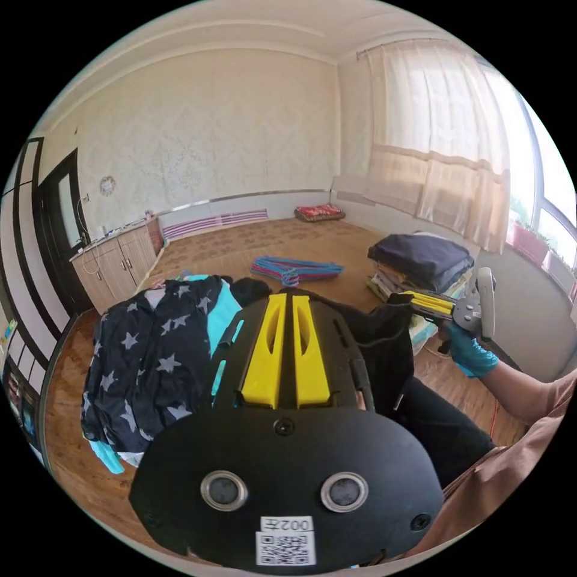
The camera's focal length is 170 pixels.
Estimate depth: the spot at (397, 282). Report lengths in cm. 72.4
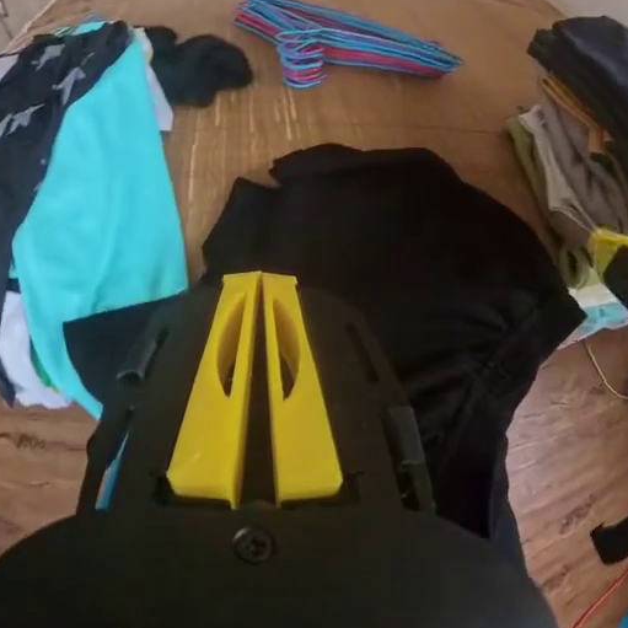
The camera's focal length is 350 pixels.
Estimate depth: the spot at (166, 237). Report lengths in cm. 45.6
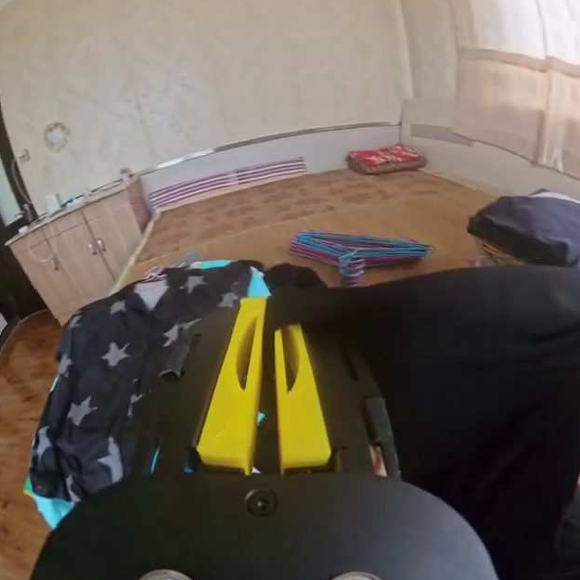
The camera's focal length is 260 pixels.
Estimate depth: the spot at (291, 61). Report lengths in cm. 193.4
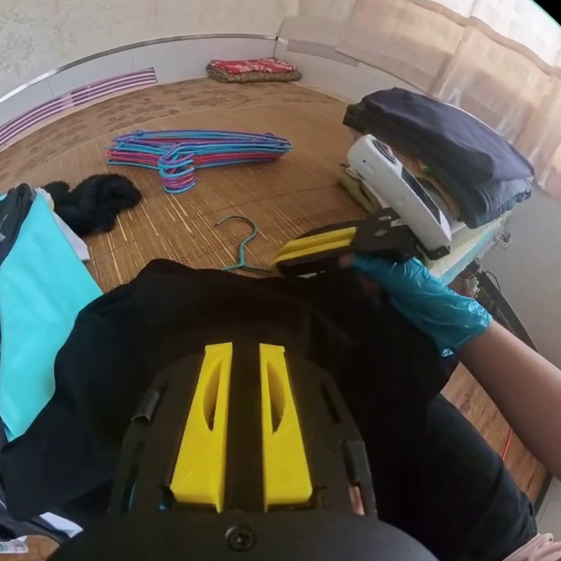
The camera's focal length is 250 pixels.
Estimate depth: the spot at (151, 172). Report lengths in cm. 67.1
